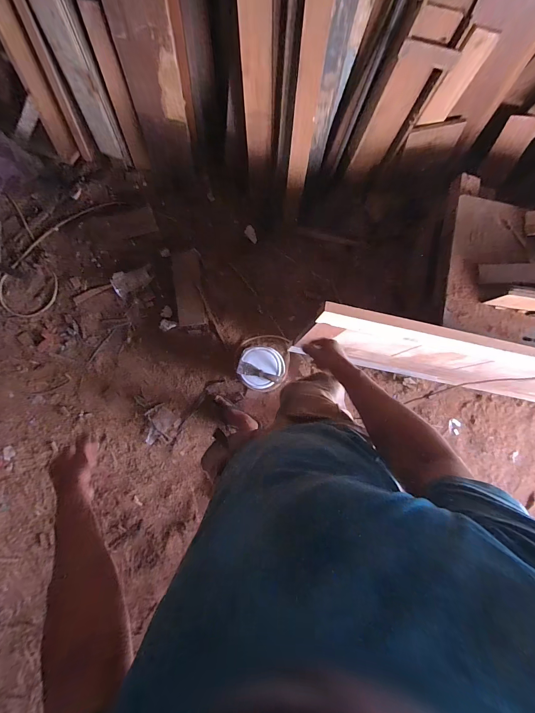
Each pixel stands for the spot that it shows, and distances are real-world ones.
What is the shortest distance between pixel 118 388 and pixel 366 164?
4.943 feet

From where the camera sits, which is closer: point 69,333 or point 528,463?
point 69,333

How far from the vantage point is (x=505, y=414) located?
1.61 meters

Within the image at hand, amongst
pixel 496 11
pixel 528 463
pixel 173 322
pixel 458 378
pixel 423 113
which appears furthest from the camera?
pixel 528 463

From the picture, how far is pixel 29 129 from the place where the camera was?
1.35 metres

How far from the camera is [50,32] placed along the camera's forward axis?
1.03 meters

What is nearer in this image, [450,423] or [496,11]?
[496,11]

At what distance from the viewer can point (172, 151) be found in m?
1.42

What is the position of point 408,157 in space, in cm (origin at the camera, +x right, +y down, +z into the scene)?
(56.4, -79.6, 121.0)

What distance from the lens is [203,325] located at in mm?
1478

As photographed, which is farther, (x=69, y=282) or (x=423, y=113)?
(x=69, y=282)

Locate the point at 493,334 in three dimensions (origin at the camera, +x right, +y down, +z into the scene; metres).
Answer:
(0.778, -0.075, 1.043)

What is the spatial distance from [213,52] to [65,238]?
104.1cm

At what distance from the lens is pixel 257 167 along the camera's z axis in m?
1.31

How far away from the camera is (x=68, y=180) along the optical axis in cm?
151.4

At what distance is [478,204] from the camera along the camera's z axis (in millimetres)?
1056

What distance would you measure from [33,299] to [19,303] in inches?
3.30

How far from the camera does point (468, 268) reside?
3.514 ft

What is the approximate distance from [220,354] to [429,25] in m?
1.34

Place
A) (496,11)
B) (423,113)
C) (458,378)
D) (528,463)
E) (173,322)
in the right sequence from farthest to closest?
(528,463)
(173,322)
(458,378)
(423,113)
(496,11)

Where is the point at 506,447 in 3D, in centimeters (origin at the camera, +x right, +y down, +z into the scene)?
(126.9, 48.5, 160.9)

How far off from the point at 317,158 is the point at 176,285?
809 millimetres

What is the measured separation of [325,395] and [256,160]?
107.8 cm
